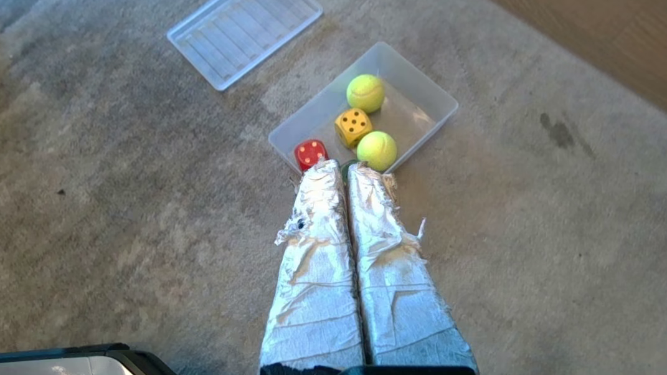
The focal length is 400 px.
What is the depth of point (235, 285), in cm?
66.1
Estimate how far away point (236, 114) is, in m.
0.756
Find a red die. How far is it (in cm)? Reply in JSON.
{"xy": [309, 151], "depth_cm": 66.5}
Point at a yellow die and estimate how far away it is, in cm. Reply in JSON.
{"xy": [353, 123], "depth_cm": 67.4}
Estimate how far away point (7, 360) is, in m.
0.403
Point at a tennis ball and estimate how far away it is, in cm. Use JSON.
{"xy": [364, 90], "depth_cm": 68.0}
